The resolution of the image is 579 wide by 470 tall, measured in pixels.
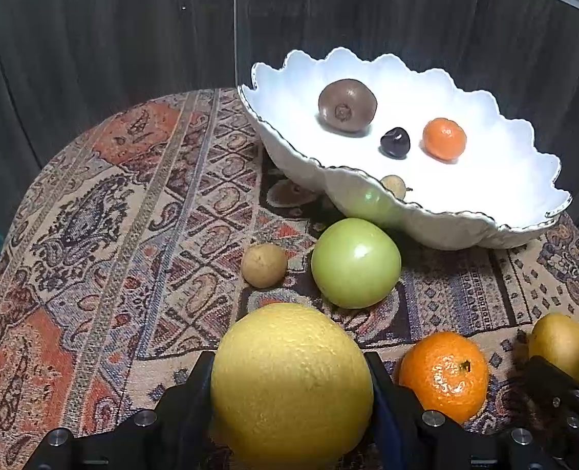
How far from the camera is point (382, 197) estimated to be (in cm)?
14.8

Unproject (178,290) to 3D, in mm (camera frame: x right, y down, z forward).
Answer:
(-64, 31, 172)

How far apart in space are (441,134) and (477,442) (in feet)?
0.885

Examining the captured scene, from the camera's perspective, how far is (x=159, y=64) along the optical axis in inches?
16.47

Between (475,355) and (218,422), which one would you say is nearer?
(218,422)

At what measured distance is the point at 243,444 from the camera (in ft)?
0.249

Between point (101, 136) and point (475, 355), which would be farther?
point (101, 136)

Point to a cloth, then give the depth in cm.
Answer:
(215, 280), 17.6 cm

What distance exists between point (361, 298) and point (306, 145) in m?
0.162

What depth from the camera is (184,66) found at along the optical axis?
43.5 centimetres

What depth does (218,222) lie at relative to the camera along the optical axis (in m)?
0.212

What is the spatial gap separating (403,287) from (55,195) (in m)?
0.295

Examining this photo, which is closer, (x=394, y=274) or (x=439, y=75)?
(x=394, y=274)

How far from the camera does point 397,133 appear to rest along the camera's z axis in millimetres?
260

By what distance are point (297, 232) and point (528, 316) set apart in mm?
179

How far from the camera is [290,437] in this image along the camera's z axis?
73 mm

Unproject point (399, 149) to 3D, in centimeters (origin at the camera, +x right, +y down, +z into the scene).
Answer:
(9.7, -7.9, 26.3)

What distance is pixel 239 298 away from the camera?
0.170 m
